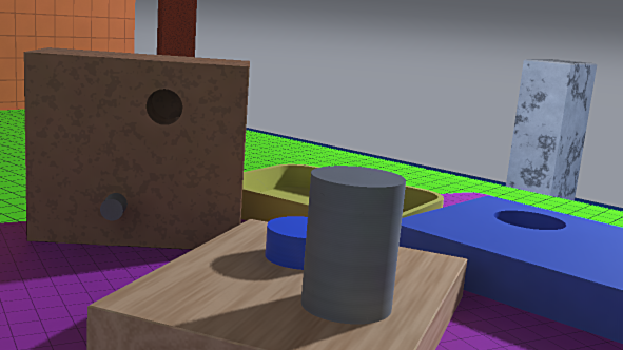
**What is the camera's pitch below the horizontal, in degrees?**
12

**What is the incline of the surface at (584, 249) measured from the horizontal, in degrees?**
0

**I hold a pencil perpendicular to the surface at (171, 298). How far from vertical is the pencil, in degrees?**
0

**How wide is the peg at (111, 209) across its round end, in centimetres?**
1.0

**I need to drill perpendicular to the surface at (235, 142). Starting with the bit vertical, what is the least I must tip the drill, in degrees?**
90

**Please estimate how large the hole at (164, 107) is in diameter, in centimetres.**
1.7

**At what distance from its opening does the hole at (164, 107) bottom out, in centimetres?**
2.2

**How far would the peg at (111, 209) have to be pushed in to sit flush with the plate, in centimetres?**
1.2

